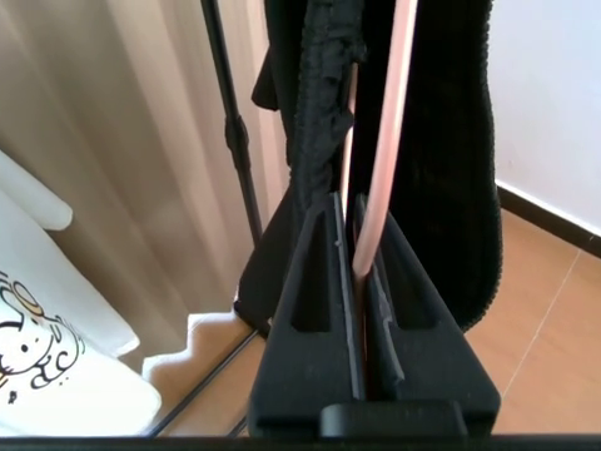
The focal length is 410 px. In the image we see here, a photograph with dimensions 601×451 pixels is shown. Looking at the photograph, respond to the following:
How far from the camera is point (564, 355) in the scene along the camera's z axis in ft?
3.79

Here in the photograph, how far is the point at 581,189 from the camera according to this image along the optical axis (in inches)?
49.61

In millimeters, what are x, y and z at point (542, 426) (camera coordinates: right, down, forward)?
(644, 534, 1035)

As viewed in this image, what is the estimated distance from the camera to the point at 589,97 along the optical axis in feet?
3.56

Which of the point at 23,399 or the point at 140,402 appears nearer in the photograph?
the point at 23,399

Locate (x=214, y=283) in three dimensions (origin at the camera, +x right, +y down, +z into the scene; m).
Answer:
(-0.245, 0.169, 1.195)

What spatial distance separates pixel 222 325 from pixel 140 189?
59.5 centimetres

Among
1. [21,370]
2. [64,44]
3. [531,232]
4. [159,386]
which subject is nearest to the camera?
[21,370]

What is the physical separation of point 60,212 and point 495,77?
1226 millimetres

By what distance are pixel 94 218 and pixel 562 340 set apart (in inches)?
51.03

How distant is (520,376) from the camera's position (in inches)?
44.38

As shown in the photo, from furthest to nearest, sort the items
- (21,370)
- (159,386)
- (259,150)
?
1. (159,386)
2. (259,150)
3. (21,370)

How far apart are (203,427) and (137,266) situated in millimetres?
500

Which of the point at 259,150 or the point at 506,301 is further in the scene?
the point at 506,301

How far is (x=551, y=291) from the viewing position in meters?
1.29

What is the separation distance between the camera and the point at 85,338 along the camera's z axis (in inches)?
24.81

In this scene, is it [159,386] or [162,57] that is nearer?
[162,57]

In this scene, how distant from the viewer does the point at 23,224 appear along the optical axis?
58.0cm

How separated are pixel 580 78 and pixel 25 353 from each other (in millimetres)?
1359

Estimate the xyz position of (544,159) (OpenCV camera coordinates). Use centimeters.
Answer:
(80.1, -21.6, 128.9)

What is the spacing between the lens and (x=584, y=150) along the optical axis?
3.874 ft

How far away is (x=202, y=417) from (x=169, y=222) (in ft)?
1.83

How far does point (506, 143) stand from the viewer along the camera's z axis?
1.34m
